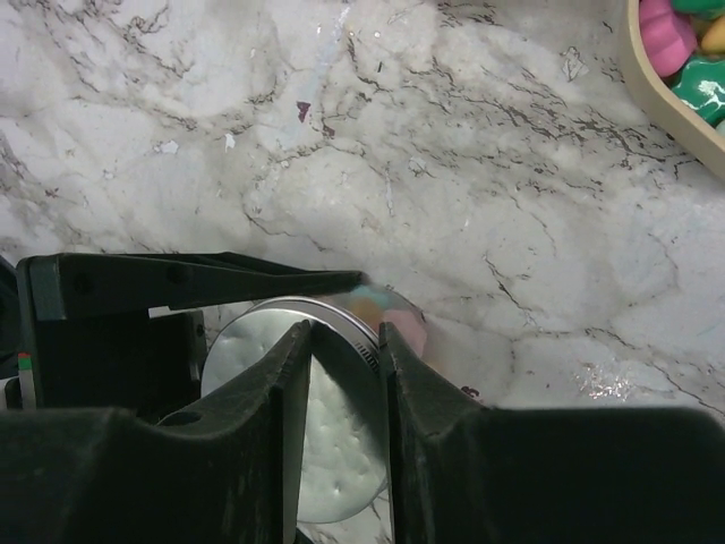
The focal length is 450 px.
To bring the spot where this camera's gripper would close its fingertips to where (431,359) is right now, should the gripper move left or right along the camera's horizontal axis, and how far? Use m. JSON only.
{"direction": "right", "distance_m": 0.036}

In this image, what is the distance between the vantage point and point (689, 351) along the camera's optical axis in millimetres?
165

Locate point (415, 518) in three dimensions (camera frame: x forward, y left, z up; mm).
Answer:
(66, -7, -36)

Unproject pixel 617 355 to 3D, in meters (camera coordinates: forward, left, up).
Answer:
(0.175, -0.100, -0.032)

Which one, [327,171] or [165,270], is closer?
[165,270]

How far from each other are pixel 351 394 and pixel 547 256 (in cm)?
9.6

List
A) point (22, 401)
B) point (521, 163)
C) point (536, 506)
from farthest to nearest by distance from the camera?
point (521, 163), point (22, 401), point (536, 506)

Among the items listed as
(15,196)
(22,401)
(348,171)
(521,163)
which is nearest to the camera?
(22,401)

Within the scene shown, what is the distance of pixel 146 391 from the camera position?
183 mm

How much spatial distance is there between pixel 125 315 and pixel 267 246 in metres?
0.078

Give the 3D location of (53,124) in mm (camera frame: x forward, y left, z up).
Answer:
(279, 198, 96)

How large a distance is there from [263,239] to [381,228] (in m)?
0.066

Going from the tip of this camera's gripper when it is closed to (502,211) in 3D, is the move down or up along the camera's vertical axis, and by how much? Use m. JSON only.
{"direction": "up", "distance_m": 0.046}

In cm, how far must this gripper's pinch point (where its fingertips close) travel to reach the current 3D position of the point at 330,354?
0.9

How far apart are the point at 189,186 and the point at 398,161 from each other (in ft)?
0.400

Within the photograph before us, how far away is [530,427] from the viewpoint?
0.034 m

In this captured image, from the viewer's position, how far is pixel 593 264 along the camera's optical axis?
0.565ft

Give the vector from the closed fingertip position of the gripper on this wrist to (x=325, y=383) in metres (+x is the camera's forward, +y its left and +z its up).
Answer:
(0.002, 0.008, -0.017)

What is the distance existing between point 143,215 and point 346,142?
140 mm

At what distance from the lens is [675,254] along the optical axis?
16.1cm

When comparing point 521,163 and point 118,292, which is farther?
point 521,163

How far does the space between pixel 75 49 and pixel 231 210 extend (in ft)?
0.468

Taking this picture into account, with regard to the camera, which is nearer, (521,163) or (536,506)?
(536,506)

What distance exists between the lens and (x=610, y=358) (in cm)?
17.6

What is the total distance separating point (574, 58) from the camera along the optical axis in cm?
16.1

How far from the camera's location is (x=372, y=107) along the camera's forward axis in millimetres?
195

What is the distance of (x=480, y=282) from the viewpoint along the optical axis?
19.1 centimetres
